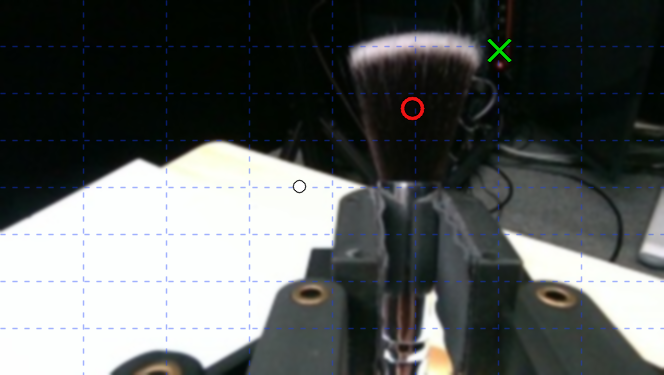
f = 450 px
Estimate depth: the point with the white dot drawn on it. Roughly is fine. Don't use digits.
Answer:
forty-seven centimetres
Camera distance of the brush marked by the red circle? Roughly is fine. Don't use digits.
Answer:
eight centimetres
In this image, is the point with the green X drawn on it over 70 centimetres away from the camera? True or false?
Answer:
true
